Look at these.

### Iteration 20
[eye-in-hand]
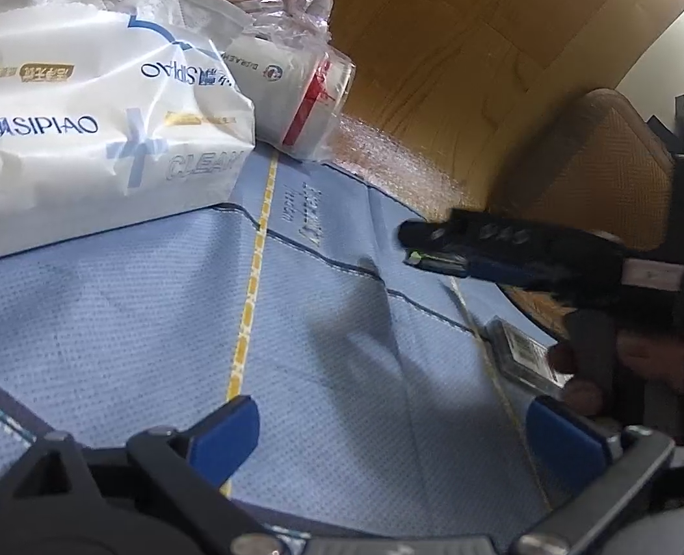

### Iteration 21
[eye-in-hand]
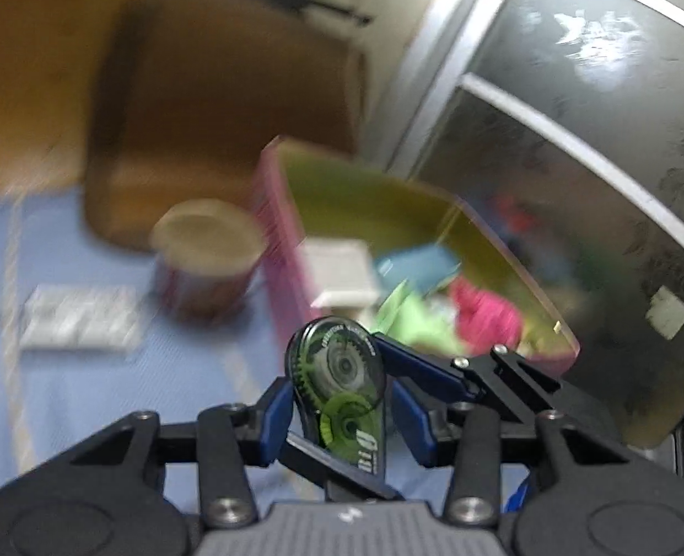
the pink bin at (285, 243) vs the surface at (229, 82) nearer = pink bin at (285, 243)
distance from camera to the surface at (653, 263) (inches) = 17
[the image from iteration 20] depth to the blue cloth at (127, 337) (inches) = 6
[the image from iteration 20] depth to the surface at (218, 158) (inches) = 9
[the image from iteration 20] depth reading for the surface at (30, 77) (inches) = 5
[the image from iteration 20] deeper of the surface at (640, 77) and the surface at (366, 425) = surface at (640, 77)
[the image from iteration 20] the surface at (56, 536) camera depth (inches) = 2
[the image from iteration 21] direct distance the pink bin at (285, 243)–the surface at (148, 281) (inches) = 5
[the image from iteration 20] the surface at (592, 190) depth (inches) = 20
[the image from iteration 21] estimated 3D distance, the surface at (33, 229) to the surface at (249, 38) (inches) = 12
